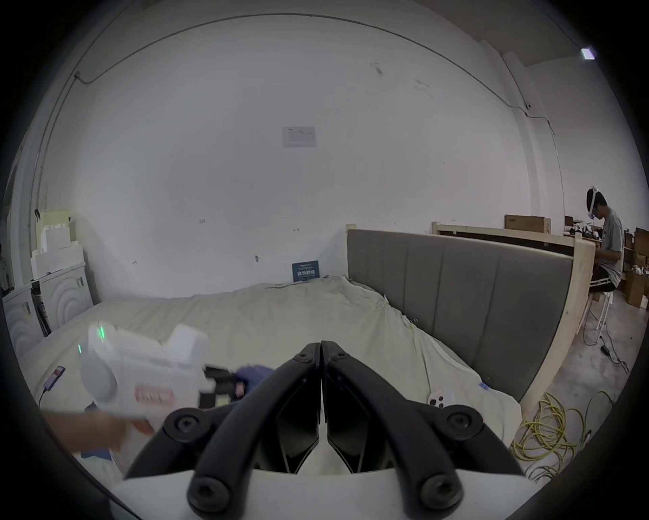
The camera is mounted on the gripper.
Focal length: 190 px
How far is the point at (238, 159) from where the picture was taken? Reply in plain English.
Seen from the camera, the point at (238, 159) lies at a depth of 104 cm.
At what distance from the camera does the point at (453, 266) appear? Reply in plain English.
The distance from the camera to the point at (453, 266) is 40 cm.
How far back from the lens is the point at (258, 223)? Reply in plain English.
The point at (258, 223) is at a depth of 115 cm.
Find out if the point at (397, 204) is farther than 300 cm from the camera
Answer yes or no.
No.
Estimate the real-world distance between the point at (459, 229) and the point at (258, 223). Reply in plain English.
The distance of the point at (459, 229) from the point at (258, 223) is about 145 cm.
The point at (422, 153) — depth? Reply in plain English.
The point at (422, 153) lies at roughly 133 cm from the camera.
